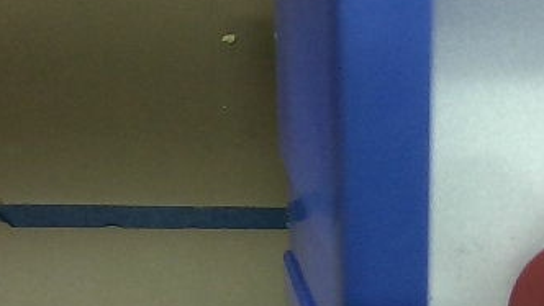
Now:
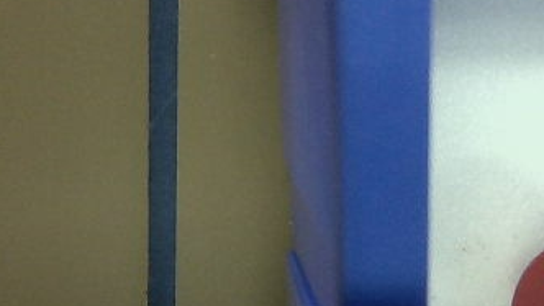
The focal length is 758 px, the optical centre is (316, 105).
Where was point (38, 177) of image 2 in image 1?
out of view
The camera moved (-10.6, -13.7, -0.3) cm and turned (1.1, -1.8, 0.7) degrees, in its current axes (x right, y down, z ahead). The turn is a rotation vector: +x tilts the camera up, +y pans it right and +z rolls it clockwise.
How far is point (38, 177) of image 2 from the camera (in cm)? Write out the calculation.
In image 1: out of view, so can't triangulate
Depth ≈ 26.7 cm
